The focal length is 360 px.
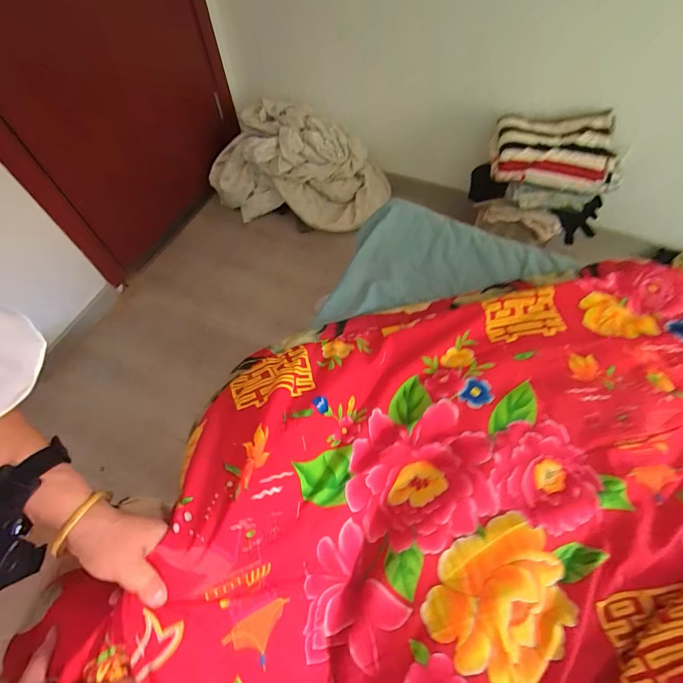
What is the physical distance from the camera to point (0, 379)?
314mm

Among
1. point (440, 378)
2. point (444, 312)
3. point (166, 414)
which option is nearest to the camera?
point (440, 378)

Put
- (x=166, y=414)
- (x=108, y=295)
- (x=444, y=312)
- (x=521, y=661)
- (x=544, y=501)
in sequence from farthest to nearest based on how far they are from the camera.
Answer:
(x=108, y=295) → (x=166, y=414) → (x=444, y=312) → (x=544, y=501) → (x=521, y=661)

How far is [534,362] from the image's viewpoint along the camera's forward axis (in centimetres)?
70.3

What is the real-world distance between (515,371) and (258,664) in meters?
0.60

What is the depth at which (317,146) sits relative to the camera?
4.083 ft

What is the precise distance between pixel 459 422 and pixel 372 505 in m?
0.21

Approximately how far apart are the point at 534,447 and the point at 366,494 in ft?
0.98

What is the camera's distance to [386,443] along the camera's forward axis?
61.7cm

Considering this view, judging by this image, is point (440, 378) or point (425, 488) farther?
point (440, 378)

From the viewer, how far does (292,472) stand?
500mm

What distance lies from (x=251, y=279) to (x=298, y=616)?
1.12 meters

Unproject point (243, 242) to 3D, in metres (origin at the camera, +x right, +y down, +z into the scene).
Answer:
(-0.381, -0.383, 1.413)

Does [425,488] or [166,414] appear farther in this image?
[166,414]

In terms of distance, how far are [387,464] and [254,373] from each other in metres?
0.27

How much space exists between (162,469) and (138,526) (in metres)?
0.81

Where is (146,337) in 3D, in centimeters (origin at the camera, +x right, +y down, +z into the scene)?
(-70.7, -1.6, 131.7)

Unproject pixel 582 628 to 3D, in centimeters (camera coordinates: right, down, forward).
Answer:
(32.9, 39.2, 49.6)

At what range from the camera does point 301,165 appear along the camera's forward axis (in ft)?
4.31

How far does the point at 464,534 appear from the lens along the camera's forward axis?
54.4 cm

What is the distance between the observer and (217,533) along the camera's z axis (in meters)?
0.39

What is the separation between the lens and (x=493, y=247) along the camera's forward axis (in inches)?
34.88
